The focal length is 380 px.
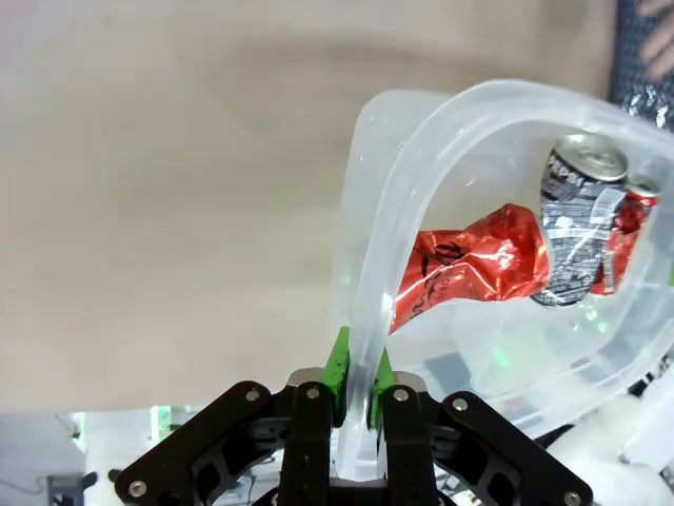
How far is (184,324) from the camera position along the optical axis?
37.8 centimetres

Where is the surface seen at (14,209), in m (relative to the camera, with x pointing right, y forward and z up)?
(-0.297, 0.259, 0.045)

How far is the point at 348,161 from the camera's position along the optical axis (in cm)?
34.3

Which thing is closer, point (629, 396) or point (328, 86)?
point (328, 86)

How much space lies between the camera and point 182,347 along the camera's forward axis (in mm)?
392

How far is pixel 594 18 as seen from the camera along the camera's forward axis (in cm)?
32.8

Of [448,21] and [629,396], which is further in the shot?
[629,396]

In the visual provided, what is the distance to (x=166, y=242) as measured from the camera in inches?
12.92

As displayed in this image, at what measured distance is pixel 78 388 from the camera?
376mm

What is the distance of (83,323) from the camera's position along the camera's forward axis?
0.338 meters

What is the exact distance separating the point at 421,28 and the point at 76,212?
351 millimetres

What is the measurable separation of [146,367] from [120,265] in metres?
0.138

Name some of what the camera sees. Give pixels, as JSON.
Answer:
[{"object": "flattened red can", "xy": [474, 258]}, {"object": "silver can", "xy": [574, 233]}, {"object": "held tub", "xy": [421, 138]}]

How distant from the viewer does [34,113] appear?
0.229 m

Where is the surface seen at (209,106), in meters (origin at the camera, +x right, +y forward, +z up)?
(-0.104, 0.282, 0.123)

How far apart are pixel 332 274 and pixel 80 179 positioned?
0.868ft

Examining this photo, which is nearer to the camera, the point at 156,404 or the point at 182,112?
the point at 182,112

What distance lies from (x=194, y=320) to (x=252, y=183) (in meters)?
0.160
